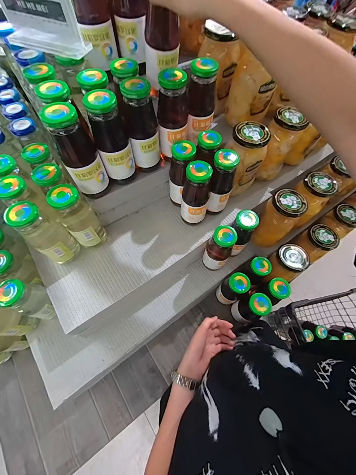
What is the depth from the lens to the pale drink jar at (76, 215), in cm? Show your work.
Edge pixels: (54, 186), (99, 244)
True size across the view ≈ 14.9 cm
Size in the image = sqrt((99 - 54)^2 + (244 - 186)^2) = 73 px
Focal length ≈ 200 px
Distance = focal length * true size / size in the image = 200 * 14.9 / 73 = 40.8 cm
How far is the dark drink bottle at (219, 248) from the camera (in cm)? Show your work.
Edge pixels: (227, 225), (210, 270)
True size across the view ≈ 11.5 cm
Size in the image = sqrt((227 - 210)^2 + (270 - 225)^2) = 48 px
Distance = focal length * true size / size in the image = 200 * 11.5 / 48 = 47.9 cm
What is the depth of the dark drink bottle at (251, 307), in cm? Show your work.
Edge pixels: (232, 317), (270, 299)
True size across the view ≈ 10.5 cm
Size in the image = sqrt((270 - 232)^2 + (317 - 299)^2) = 42 px
Distance = focal length * true size / size in the image = 200 * 10.5 / 42 = 50.0 cm
